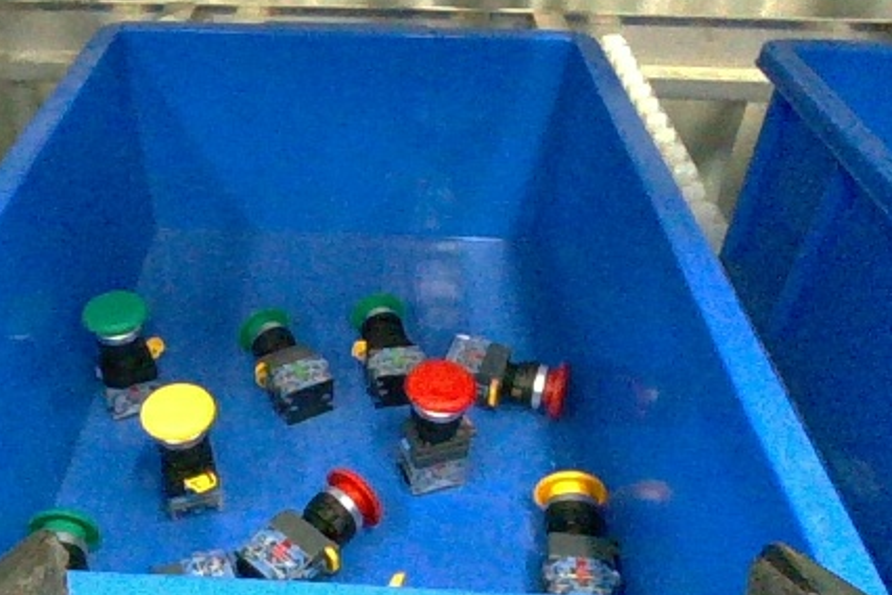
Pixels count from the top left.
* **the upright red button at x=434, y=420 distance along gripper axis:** 32 centimetres
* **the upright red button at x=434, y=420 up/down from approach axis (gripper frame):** 18 centimetres down
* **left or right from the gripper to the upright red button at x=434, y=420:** Right
